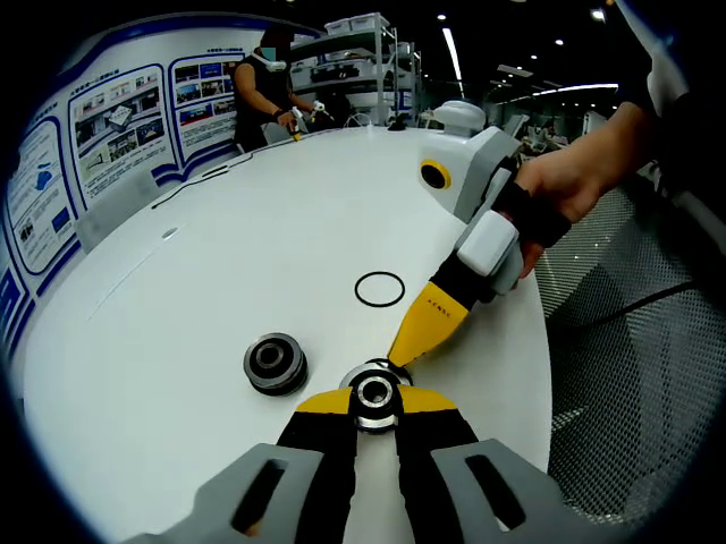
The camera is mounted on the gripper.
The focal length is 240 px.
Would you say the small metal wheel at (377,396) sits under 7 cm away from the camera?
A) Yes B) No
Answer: B
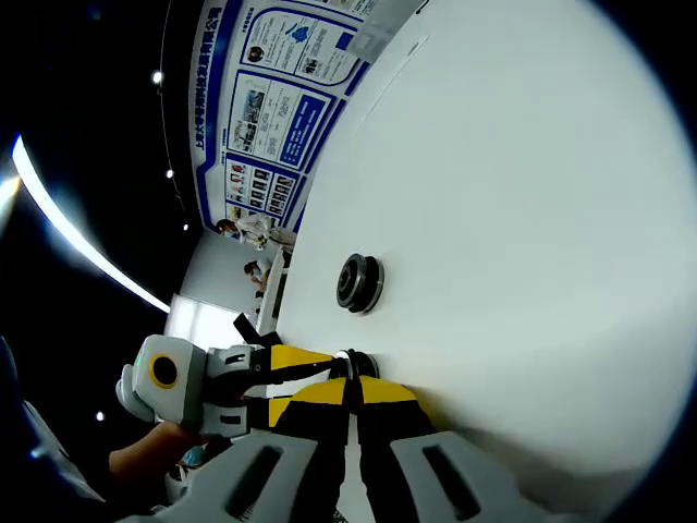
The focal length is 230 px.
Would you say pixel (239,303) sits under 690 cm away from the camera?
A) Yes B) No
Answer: A
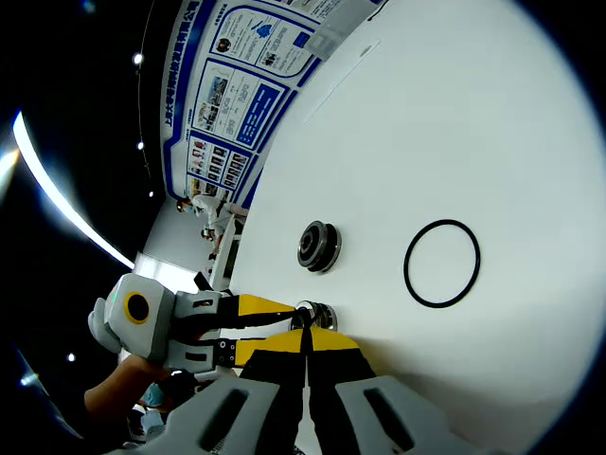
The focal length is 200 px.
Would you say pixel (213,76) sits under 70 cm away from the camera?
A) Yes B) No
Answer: B
